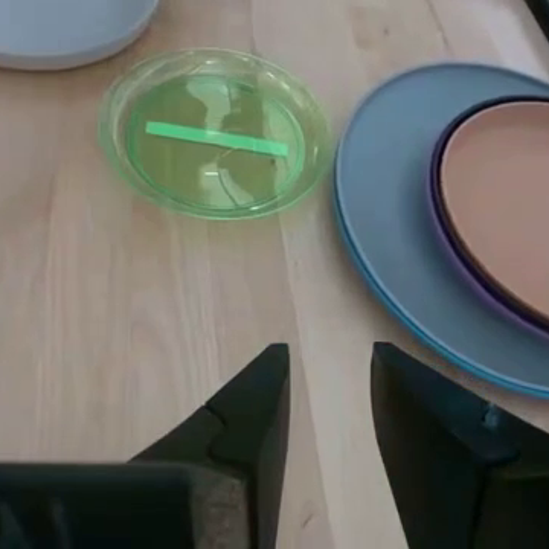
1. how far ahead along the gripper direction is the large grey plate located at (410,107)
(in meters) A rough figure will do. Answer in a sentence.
The gripper's remaining advance to be level with the large grey plate located at (410,107) is 0.31m.
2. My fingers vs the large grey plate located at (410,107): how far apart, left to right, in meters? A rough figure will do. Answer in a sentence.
With respect to the gripper tips, the lateral displacement of the large grey plate located at (410,107) is 0.09m right.
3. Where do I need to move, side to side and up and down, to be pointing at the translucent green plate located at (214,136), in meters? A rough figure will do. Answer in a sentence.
Getting the TCP in line with the translucent green plate located at (214,136) takes 0.06m left and 0.03m up.
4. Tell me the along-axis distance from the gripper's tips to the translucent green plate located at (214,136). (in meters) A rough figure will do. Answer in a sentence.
Counting only the direction the gripper points, the translucent green plate located at (214,136) is ahead of the jaw tips by 0.26m.
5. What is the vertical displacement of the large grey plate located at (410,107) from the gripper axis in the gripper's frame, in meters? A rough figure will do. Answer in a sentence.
The up/down offset of the large grey plate located at (410,107) from the tool axis, in the tool frame, is 0.05m up.
